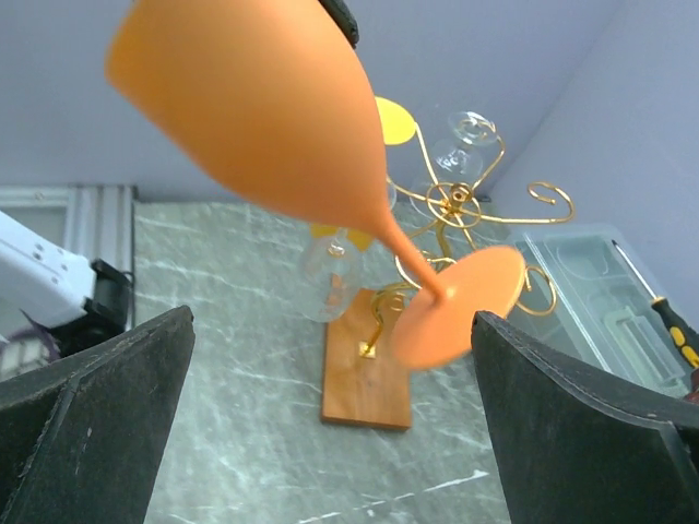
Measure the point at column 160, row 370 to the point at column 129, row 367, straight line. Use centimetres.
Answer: Just about 1.7 centimetres.
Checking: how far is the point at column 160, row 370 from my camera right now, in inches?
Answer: Maybe 4.9 inches.
